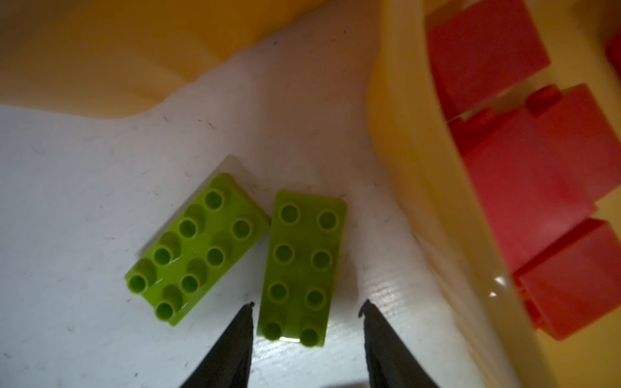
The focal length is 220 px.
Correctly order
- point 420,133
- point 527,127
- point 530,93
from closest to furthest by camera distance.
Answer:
point 420,133 → point 527,127 → point 530,93

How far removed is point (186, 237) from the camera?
0.305 feet

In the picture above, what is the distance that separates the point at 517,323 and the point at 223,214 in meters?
0.095

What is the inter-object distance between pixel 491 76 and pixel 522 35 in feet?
0.055

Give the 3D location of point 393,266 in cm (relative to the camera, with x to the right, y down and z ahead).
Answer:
(4.0, 3.4, 10.5)

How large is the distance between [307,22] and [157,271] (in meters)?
0.125

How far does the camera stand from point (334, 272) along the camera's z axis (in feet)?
0.313

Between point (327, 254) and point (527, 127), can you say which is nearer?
point (527, 127)

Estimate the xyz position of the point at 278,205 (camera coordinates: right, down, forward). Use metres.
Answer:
(-0.014, 0.006, 0.095)

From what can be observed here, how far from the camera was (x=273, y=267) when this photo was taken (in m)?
0.095

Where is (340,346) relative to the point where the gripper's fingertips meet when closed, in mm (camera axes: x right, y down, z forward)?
(16, 22, 14)

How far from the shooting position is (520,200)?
67mm

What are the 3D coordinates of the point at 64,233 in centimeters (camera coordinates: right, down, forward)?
(-12.2, 2.0, 10.8)

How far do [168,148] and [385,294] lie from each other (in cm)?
12.3

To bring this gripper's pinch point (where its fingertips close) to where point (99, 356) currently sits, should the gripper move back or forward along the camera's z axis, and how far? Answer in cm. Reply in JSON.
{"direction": "forward", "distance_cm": 1.8}

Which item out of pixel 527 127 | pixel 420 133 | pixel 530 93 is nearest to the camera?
pixel 420 133

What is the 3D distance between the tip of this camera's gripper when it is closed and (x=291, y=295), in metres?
0.010

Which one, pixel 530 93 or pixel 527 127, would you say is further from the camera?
pixel 530 93

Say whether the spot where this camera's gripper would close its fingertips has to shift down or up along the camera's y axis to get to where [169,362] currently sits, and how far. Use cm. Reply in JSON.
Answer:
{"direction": "down", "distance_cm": 3.2}

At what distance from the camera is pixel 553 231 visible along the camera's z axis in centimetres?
6.7

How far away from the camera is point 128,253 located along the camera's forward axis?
108mm

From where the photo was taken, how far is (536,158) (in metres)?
0.067

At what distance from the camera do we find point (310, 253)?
0.313 ft

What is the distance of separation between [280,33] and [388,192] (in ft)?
0.276

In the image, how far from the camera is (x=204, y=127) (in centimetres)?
10.2

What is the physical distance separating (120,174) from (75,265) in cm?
5.0

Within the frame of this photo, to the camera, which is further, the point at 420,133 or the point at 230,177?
the point at 230,177
